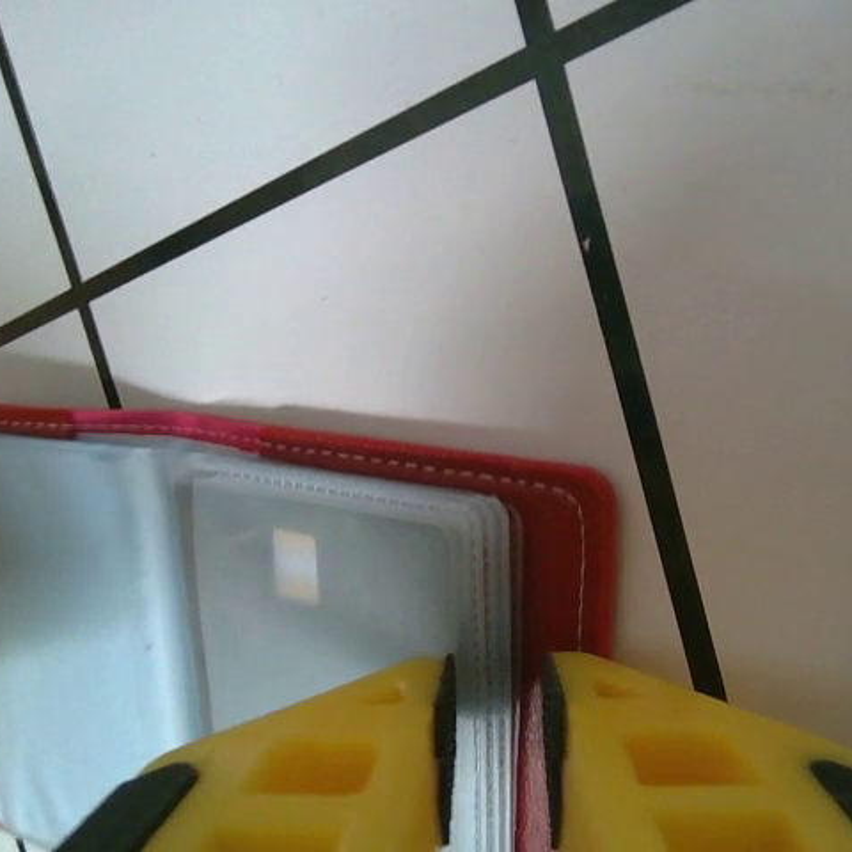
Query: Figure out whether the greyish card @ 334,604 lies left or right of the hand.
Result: left
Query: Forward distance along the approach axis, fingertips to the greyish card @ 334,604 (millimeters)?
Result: approx. 15 mm
